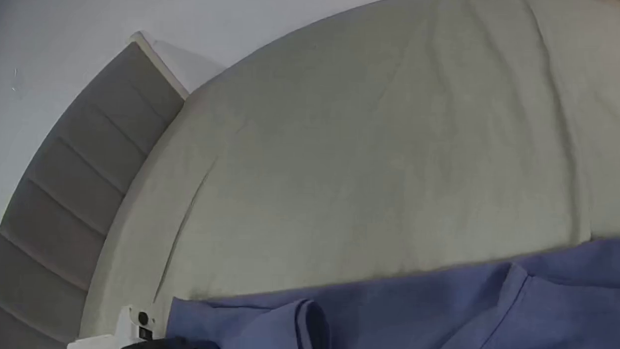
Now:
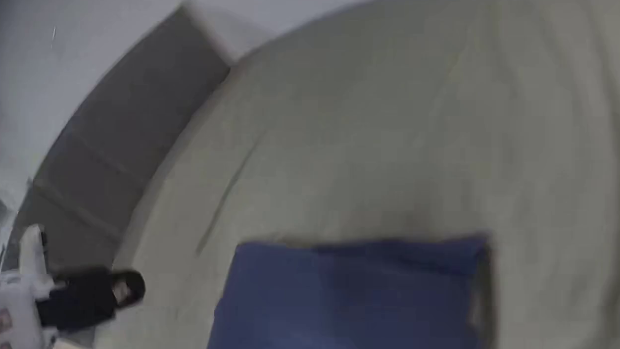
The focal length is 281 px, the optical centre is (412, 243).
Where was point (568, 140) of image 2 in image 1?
[509, 140]
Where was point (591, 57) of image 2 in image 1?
[531, 54]
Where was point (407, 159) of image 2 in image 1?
[346, 179]
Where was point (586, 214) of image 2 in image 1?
[532, 214]
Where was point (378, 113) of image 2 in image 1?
[318, 135]
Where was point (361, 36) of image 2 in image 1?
[305, 59]
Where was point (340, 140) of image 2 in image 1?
[282, 167]
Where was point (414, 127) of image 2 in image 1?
[352, 146]
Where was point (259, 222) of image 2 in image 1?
[210, 257]
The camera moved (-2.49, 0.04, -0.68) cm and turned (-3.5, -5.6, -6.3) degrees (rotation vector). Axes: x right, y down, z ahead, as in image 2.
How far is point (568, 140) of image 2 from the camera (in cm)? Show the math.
Same point in image 1: (509, 140)
Lens distortion: too large to triangulate
Depth ≈ 22.2 cm
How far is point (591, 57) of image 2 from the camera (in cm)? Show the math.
Same point in image 1: (531, 54)
Lens distortion: too large to triangulate
Depth ≈ 26.4 cm
